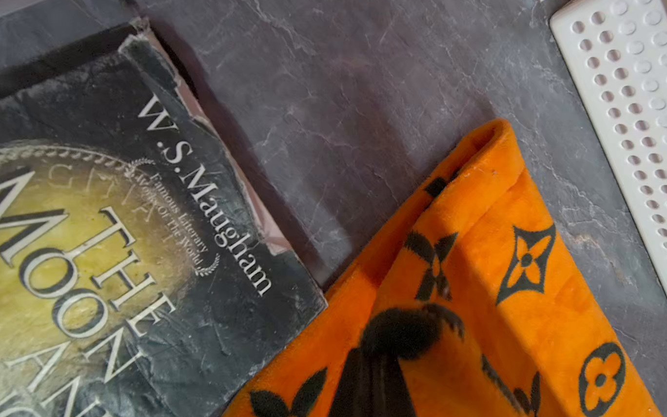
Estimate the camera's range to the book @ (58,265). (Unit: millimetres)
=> It's 141 mm away.
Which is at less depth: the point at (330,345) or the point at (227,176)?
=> The point at (227,176) sits closer.
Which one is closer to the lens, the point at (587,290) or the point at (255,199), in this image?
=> The point at (255,199), I think.
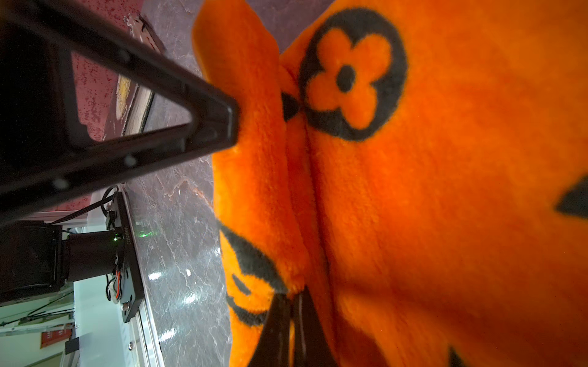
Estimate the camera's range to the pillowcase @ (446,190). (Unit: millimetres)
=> It's 69 mm away.
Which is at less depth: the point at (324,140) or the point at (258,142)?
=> The point at (258,142) sits closer.
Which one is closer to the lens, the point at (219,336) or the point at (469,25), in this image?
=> The point at (469,25), I think.
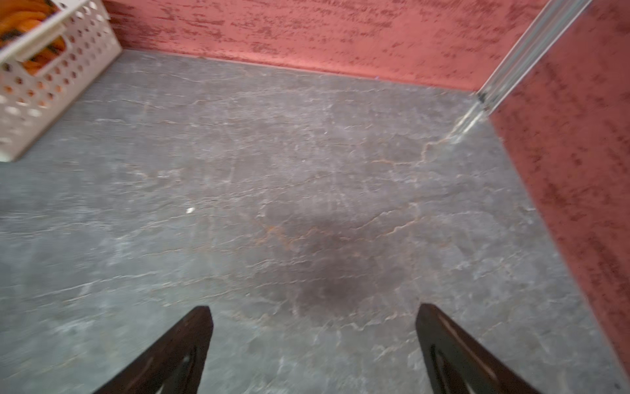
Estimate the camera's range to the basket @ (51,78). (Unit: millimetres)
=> It's 276 mm away.
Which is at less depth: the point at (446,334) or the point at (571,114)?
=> The point at (446,334) sits closer.
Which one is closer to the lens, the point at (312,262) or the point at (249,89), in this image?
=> The point at (312,262), I think.
